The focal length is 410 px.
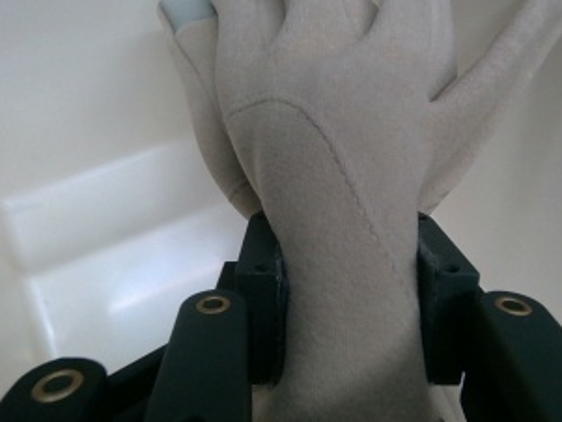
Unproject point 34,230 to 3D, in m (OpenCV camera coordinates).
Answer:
(-0.142, 0.011, 0.242)

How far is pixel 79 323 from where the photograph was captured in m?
0.22

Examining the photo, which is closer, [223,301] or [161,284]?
[223,301]

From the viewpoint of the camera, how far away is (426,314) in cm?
7.7

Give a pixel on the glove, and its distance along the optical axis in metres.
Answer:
(346, 206), 0.086 metres

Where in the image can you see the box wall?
[47, 103]

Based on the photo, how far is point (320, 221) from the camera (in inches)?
3.37

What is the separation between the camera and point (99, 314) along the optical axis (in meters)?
0.22

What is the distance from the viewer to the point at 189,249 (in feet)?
0.79

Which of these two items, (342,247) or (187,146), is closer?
(342,247)

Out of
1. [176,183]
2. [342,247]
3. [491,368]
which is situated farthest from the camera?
[176,183]

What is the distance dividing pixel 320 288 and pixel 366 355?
16 mm

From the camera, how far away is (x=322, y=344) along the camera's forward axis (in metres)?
0.08

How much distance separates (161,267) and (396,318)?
183mm

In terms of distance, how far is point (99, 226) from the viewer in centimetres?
24.4

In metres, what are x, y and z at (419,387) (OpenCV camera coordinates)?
(0.027, 0.034, 0.076)

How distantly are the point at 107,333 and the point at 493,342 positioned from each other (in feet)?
0.68

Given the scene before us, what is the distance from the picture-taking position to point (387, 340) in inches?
3.03

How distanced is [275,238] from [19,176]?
0.22 metres
